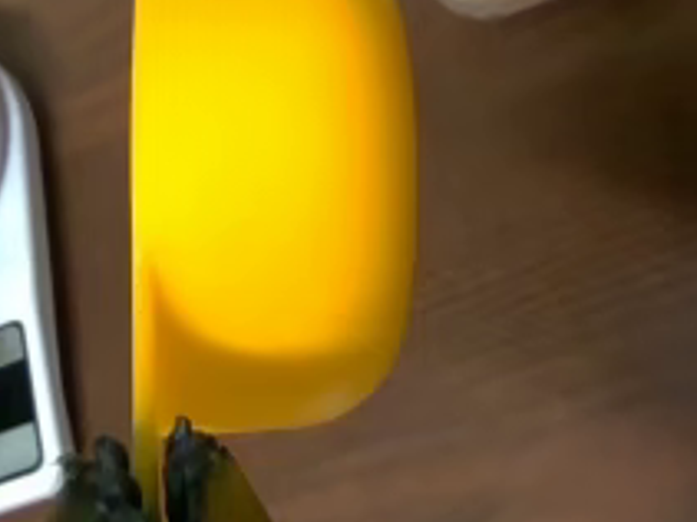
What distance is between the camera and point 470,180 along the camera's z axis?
1.162 feet

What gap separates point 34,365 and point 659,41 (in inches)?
9.05

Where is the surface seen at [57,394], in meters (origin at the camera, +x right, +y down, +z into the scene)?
(-0.102, 0.047, 0.369)

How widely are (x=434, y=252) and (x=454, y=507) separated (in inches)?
3.06

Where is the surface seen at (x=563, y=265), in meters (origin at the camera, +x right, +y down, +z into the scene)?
(0.060, 0.001, 0.332)

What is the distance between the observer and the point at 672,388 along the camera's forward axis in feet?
1.012

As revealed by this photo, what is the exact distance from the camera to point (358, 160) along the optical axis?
10.6cm

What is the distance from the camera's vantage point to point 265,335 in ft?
0.339

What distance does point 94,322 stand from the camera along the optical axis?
1.285 feet

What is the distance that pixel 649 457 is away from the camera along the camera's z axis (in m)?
0.304

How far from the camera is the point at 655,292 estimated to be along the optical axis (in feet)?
1.047

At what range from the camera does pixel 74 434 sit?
0.377 metres

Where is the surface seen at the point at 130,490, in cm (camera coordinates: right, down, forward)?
(-1.7, 1.8, 8.5)

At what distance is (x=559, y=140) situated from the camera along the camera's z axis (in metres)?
0.348
